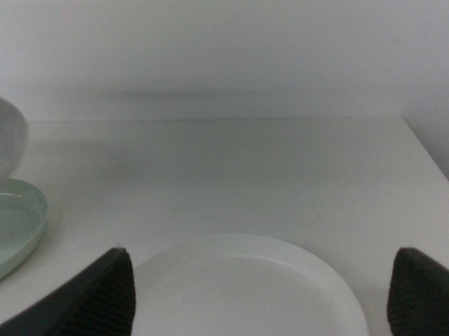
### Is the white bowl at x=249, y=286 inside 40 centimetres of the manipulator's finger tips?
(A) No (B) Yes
(B)

